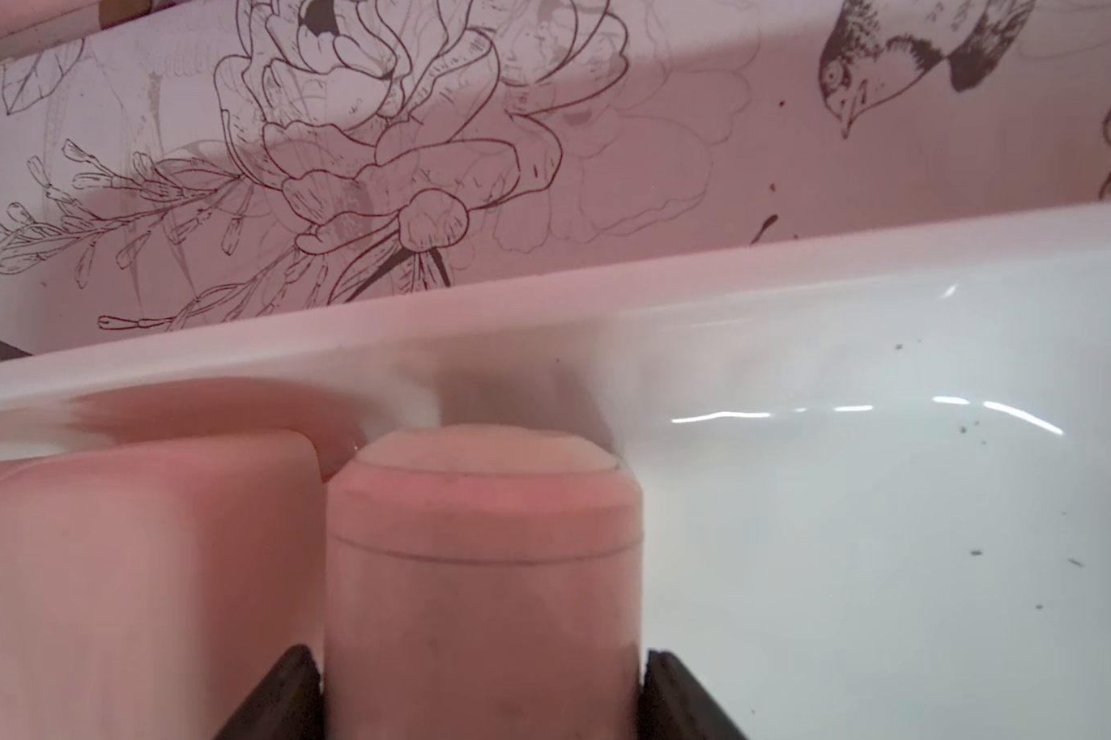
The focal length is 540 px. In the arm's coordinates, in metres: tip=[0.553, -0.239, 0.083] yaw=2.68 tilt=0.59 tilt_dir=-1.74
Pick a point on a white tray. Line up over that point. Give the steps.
White tray: at (971, 601)
Where the gripper would land: (523, 584)
Gap right in the image ≈ 0.106 m
Gap up in the image ≈ 0.002 m
Image right, in the arm's axes = (cos(yaw), sin(yaw)) = (cos(2.68), sin(2.68)) = (-0.895, 0.445)
Image up, in the arm's axes = (-sin(yaw), cos(yaw)) = (-0.445, -0.895)
Move = gap right · image right + gap up · image up = 0.106 · (-0.895, 0.445) + 0.002 · (-0.445, -0.895) = (-0.096, 0.045) m
Target = tip + move = (0.553, -0.239) + (-0.096, 0.045) = (0.457, -0.194) m
Length of the move = √((-0.096)² + 0.045²) = 0.106 m
Lined up already (within 0.02 m)? 0.106 ≥ 0.02, so no
